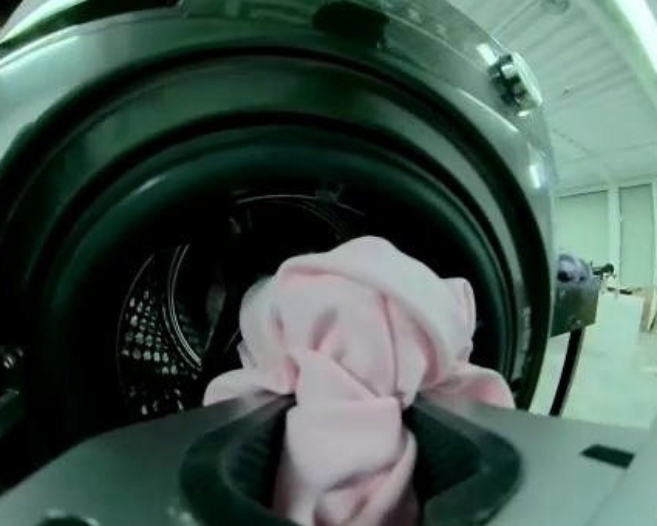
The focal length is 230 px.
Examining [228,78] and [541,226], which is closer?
[228,78]

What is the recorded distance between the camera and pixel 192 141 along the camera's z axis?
3.93 inches

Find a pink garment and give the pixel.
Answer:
[362, 325]

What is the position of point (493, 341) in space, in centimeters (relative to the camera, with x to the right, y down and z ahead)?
(14.8, 7.0, 17.3)

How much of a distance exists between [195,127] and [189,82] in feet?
0.078

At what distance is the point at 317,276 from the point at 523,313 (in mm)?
210

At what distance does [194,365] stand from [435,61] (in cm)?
65.9

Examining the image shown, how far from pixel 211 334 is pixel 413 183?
0.544 metres

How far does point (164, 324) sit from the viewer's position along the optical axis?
44.1cm

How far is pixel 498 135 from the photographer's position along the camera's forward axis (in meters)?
0.141

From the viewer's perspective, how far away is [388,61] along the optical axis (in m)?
0.110

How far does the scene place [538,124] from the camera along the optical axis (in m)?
0.174

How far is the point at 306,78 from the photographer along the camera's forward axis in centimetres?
10.6

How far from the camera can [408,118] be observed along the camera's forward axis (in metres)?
0.126

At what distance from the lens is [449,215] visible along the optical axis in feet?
0.473

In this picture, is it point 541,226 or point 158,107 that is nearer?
point 158,107

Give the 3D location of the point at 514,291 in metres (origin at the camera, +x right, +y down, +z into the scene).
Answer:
(0.165, 0.025, 0.170)
